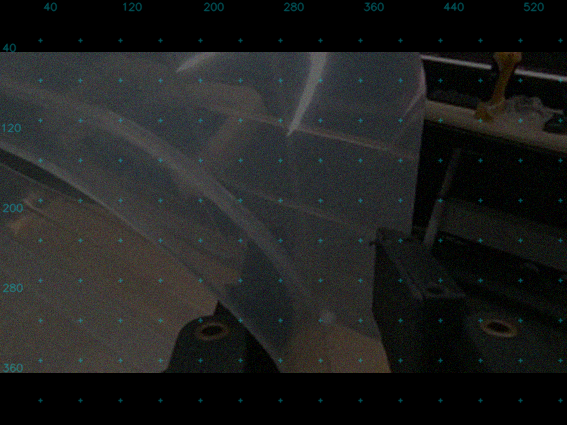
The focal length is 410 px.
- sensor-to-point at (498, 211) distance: 1.47 m
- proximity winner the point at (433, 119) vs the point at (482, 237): the point at (433, 119)
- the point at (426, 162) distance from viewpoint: 1.78 m
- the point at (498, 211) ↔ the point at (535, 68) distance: 0.49 m
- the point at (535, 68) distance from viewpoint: 1.24 m
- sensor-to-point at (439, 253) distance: 1.87 m
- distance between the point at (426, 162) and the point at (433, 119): 0.78 m
